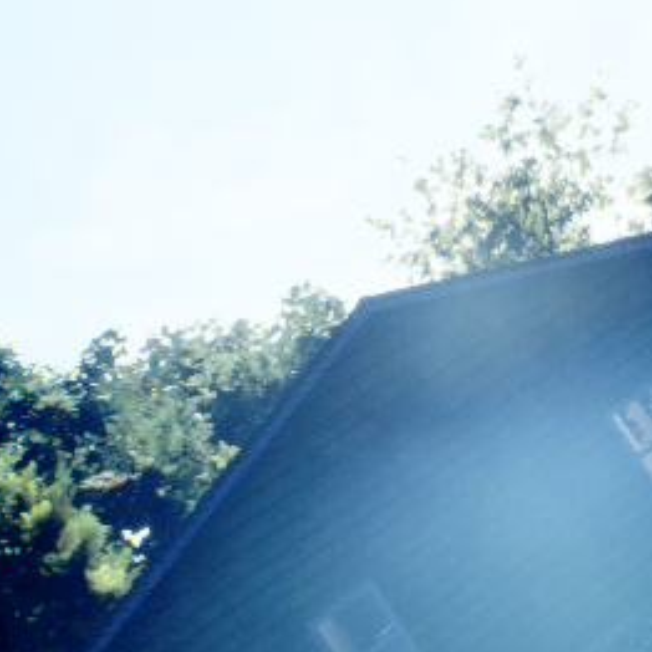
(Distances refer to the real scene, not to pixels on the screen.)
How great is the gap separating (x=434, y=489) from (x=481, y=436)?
99 cm

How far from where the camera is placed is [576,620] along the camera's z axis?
10305 millimetres

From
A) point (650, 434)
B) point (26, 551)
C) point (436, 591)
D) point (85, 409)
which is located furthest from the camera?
point (85, 409)

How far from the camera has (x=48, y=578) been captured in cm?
3569

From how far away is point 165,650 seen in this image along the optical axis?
1082 centimetres

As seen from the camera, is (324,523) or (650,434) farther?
(650,434)

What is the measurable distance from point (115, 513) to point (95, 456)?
16.1ft

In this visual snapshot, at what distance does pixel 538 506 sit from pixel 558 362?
2110mm

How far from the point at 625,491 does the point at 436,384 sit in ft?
10.3

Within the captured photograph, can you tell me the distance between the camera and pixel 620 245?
1089 centimetres

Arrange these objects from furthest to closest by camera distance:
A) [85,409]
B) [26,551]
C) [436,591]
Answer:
[85,409] → [26,551] → [436,591]

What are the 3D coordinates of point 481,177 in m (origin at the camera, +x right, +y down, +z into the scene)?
(10.08, -9.22, 49.88)

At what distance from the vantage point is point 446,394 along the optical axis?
11222 mm

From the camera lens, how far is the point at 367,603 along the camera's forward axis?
29622 millimetres

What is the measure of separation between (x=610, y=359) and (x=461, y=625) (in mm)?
4337

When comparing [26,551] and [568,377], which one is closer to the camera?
[568,377]

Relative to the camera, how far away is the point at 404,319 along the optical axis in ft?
37.8

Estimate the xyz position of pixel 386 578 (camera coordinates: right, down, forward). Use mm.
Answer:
(885, 3457, 10720)

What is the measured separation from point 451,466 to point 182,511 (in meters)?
44.3

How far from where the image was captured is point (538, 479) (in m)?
10.8

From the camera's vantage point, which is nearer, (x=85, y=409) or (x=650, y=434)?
(x=650, y=434)

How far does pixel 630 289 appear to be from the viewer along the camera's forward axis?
11.3 meters

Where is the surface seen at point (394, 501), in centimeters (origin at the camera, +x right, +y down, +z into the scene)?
(101, 245, 1095)
